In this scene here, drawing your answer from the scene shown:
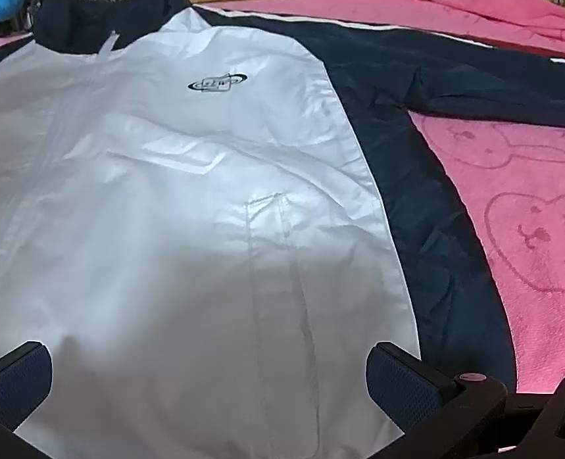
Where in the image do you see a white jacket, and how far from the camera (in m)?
(102, 225), 0.223 m

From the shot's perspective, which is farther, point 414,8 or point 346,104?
point 414,8

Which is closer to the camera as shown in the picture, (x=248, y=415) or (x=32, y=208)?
(x=248, y=415)

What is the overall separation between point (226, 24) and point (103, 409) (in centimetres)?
39.5

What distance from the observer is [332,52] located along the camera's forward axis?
37.1 cm

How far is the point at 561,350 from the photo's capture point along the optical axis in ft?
0.583

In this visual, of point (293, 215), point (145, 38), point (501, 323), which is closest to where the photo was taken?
point (501, 323)

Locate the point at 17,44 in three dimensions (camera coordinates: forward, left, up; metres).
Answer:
(0.456, 0.284, 0.206)

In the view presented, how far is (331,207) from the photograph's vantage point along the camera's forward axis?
231mm

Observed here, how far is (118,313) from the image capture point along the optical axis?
0.601 feet

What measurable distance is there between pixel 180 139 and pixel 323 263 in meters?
0.125

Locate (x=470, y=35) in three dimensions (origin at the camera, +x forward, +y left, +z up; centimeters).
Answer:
(48.1, -21.0, 20.8)

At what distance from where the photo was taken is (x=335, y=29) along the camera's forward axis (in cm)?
42.3

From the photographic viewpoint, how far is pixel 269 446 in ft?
0.489

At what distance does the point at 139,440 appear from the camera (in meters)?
0.147

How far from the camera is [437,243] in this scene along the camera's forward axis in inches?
8.33

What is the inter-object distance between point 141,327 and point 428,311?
0.362 feet

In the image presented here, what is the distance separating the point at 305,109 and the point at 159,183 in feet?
0.369
